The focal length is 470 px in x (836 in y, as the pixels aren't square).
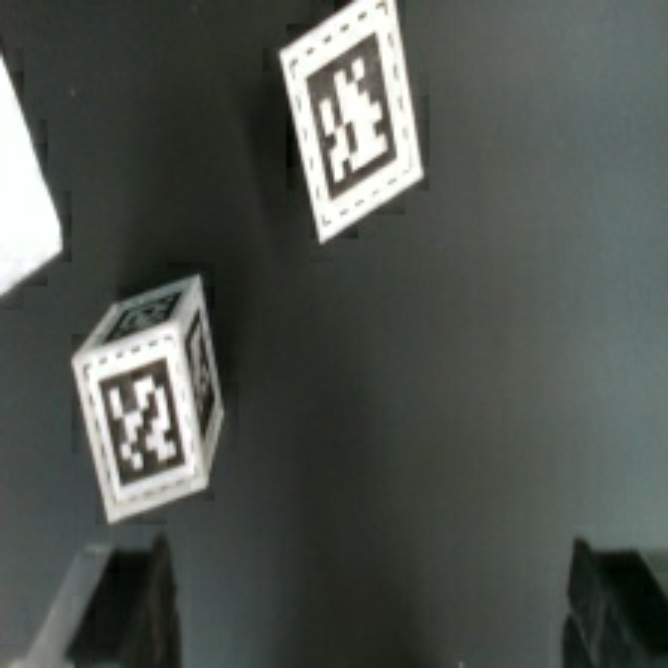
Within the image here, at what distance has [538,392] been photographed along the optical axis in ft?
0.59

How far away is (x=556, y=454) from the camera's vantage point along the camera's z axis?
18.4 cm

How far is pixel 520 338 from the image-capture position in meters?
0.17

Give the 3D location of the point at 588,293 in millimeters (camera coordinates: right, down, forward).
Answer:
(91, -7, 173)

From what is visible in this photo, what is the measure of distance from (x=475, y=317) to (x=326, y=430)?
60 millimetres

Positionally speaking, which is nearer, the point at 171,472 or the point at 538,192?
the point at 171,472

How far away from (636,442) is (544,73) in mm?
92

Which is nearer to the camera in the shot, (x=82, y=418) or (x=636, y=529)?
(x=82, y=418)

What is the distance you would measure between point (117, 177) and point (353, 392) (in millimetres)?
90

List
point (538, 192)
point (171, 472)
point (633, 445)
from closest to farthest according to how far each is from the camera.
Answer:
1. point (171, 472)
2. point (538, 192)
3. point (633, 445)

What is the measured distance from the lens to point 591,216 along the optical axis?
0.17 metres

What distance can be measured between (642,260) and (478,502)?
0.08 metres

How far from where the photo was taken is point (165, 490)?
0.14m

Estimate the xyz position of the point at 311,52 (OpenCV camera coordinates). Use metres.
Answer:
(-0.007, -0.041, 0.124)

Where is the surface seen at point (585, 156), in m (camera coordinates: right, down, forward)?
(0.086, -0.034, 0.164)

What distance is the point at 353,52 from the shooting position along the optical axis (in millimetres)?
125

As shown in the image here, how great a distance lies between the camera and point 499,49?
156mm

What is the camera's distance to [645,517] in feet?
0.63

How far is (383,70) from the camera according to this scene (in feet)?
0.41

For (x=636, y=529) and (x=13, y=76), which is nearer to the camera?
(x=13, y=76)

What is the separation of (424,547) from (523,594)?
1.74 inches

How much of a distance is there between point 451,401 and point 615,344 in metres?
0.06

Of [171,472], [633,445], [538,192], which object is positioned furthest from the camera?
[633,445]
